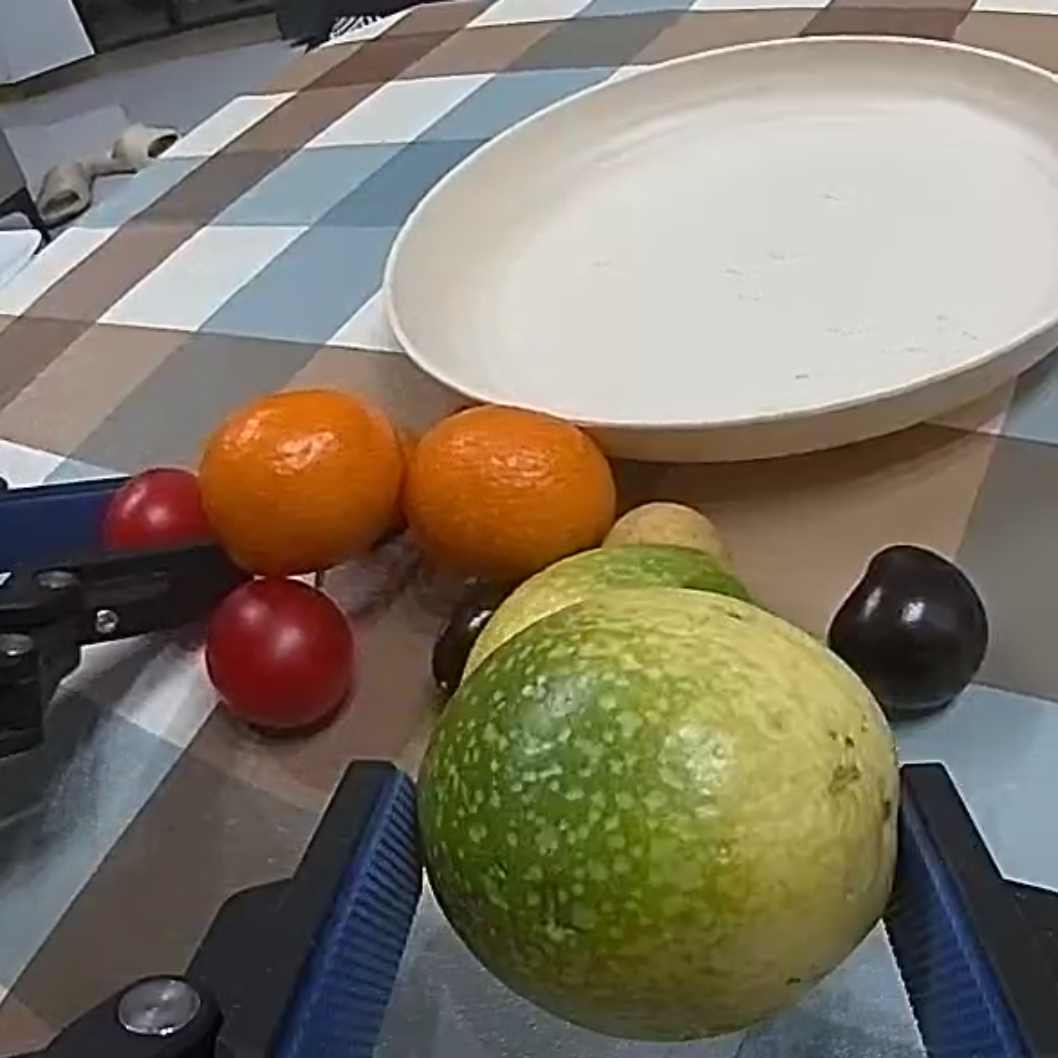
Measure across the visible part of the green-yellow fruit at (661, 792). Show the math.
Actual span ≈ 4.9 cm
Edges: (486, 968), (817, 637)
Span in the image = sqrt((817 - 486)^2 + (968 - 637)^2) = 468 px
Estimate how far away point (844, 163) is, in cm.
34.9
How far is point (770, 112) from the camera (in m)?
0.382
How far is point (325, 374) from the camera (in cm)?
33.9
